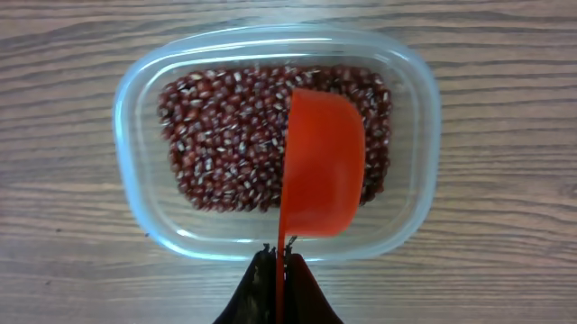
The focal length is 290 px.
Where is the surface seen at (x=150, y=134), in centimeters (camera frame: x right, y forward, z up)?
(-7.7, 16.6, 1.5)

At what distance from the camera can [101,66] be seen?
20.7 cm

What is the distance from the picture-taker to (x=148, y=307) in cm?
26.4

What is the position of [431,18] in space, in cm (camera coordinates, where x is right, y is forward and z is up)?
(9.5, 19.0, 9.3)

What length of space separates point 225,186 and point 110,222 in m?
0.13

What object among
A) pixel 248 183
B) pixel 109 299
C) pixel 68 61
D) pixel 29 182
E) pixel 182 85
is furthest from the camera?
pixel 109 299

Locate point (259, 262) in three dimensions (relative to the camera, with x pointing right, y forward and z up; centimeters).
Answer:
(-0.8, 8.2, -2.9)

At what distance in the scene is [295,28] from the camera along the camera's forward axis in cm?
19.5

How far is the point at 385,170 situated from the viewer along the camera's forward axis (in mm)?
182

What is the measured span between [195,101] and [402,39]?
0.14 metres

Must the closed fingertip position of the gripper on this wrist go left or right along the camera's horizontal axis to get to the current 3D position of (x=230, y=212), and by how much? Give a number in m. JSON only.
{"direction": "left", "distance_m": 0.044}

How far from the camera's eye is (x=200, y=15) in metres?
0.20

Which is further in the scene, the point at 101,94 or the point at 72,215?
the point at 72,215

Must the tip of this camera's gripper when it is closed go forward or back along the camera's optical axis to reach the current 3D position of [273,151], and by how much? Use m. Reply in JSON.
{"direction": "forward", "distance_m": 0.089}

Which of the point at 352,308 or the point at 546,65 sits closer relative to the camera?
the point at 546,65

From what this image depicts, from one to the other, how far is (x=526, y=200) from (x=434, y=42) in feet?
0.46

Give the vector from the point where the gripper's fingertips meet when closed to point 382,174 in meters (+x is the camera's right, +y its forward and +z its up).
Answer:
(0.060, 0.087, 0.026)

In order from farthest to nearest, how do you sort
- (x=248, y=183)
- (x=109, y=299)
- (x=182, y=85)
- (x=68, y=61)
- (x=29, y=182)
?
(x=109, y=299), (x=29, y=182), (x=68, y=61), (x=248, y=183), (x=182, y=85)

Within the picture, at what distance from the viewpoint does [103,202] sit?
23.7 centimetres

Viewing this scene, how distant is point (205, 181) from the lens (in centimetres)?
18.4

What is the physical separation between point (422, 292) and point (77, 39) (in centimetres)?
33.2

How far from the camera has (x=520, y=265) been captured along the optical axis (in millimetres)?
237

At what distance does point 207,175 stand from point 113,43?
4.62 inches

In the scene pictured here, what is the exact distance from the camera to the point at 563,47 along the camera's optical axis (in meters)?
0.19

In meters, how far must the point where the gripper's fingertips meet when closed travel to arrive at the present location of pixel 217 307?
0.20

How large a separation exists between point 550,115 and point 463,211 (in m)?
0.09

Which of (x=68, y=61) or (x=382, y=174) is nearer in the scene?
(x=382, y=174)
